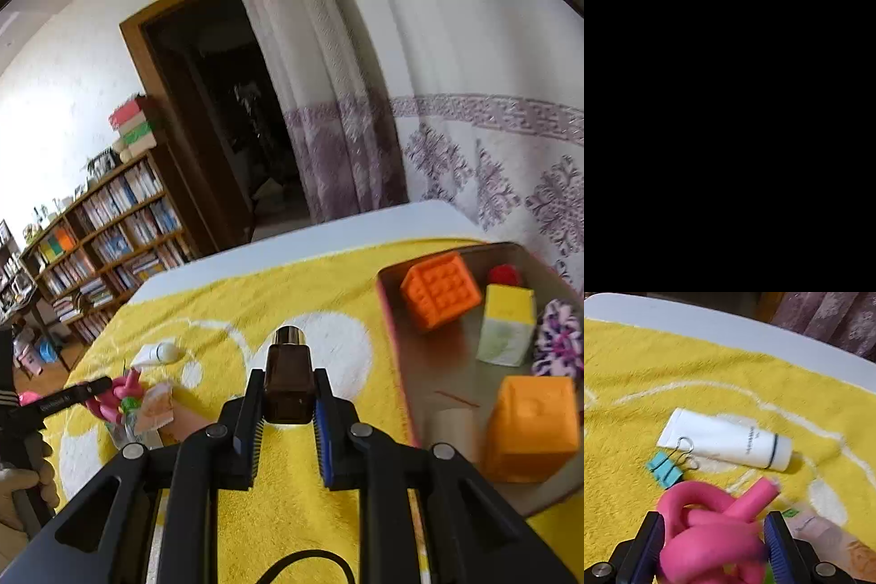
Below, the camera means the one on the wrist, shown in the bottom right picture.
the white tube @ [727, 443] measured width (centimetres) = 3.1
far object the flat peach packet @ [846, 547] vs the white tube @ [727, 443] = white tube
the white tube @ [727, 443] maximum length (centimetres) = 10.1
